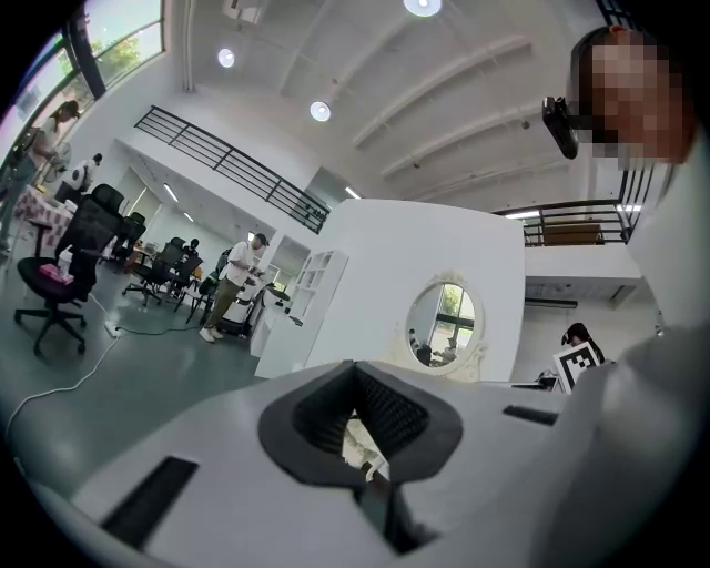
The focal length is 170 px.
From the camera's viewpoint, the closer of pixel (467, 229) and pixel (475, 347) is pixel (475, 347).
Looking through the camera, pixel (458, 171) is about fifteen feet away.
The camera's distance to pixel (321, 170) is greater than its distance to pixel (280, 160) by four feet.
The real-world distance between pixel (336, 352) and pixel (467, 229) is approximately six feet.
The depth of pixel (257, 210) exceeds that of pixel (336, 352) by six feet.
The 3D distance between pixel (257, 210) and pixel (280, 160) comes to six feet.
